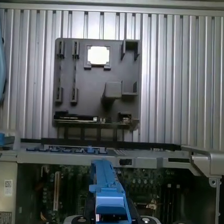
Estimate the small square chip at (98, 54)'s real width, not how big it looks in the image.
5.0 centimetres.
